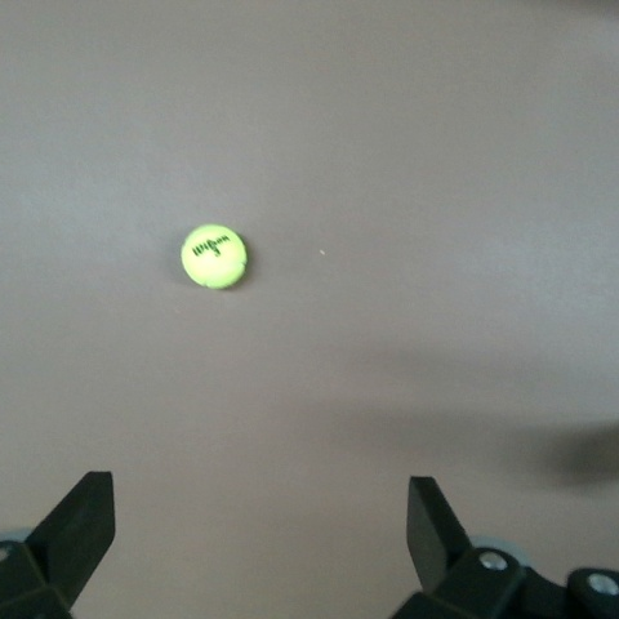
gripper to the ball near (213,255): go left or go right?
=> left
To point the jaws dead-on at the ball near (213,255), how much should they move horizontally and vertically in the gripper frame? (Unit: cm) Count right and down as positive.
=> [-7.3, -9.2]
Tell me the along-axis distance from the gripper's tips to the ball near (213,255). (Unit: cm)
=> 36.4
